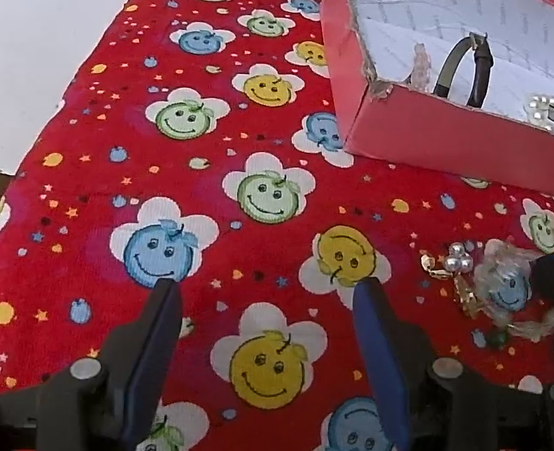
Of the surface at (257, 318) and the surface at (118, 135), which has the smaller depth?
the surface at (257, 318)
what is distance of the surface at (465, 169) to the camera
approx. 20 cm
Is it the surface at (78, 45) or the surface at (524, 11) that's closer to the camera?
the surface at (524, 11)
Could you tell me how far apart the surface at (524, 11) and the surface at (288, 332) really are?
approx. 33 cm
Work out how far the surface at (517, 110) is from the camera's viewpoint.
approx. 26 cm
